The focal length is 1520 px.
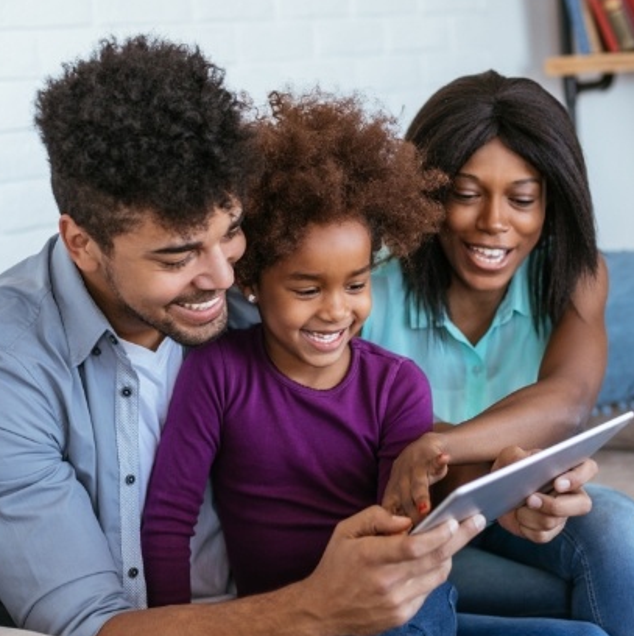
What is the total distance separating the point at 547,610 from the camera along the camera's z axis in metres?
1.91

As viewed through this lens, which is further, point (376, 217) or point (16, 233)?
point (16, 233)

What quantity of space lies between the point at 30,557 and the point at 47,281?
314 mm

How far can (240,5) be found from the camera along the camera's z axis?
3.13m

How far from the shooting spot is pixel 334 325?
1641mm

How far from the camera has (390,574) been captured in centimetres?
135

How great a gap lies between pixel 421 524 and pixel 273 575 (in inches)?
16.0

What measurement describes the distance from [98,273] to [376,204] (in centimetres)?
32

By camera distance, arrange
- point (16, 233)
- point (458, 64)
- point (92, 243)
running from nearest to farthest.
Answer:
1. point (92, 243)
2. point (16, 233)
3. point (458, 64)

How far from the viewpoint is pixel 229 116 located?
59.3 inches

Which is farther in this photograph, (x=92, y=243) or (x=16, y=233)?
(x=16, y=233)

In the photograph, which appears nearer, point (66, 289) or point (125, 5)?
point (66, 289)

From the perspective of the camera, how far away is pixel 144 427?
167cm

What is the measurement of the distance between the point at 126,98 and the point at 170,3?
156 centimetres

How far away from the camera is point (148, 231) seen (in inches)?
58.9

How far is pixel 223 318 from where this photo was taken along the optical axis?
1587mm

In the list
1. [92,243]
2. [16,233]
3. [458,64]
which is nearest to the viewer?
[92,243]

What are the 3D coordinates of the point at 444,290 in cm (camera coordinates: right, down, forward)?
(18, -4, 211)

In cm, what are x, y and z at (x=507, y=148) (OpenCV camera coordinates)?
(25, -22, 200)

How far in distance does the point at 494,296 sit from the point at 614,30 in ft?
6.36

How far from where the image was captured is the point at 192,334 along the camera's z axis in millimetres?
1560

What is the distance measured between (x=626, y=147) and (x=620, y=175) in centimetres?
8

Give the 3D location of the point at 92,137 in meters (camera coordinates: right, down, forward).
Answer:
(-0.22, -0.17, 1.47)
